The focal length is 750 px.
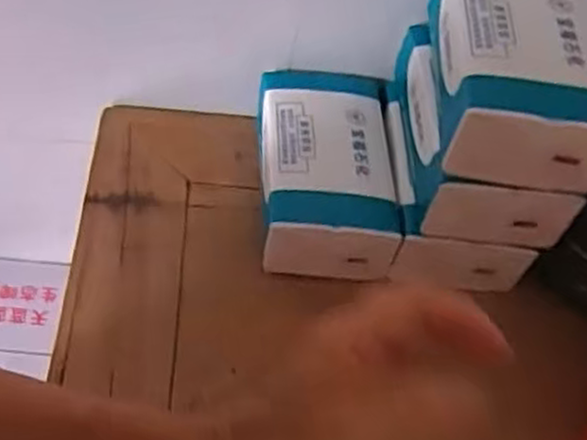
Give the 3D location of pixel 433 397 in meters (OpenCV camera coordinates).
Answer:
(0.055, 0.071, 0.320)

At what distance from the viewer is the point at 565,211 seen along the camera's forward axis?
19.81 inches

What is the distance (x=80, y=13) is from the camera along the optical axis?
4.827 ft

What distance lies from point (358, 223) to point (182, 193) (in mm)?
144

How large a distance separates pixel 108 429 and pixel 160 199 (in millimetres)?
258

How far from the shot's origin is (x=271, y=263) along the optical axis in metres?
0.531

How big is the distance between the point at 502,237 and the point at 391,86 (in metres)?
0.161

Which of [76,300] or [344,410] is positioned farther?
[76,300]

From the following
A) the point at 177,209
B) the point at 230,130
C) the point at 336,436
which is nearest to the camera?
the point at 336,436

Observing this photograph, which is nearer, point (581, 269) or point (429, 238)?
point (429, 238)

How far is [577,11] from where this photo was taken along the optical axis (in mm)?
504

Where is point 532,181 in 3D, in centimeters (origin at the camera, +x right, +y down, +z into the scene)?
(13.9, -2.3, 47.9)

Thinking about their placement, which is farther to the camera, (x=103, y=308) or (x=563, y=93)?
(x=103, y=308)

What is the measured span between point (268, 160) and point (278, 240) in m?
0.063

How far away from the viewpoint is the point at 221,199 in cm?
58.9

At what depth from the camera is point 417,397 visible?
319 mm

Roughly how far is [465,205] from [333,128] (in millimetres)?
119

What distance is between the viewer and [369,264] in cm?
53.8

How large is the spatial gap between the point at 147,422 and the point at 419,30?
1.202 ft

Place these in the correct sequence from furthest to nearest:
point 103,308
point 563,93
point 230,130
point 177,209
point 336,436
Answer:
point 230,130 > point 177,209 > point 103,308 > point 563,93 > point 336,436

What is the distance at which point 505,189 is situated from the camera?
48.6cm

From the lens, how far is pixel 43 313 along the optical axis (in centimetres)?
77.4

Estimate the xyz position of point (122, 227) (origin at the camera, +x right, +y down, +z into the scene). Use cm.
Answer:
(-12.9, 0.6, 55.7)
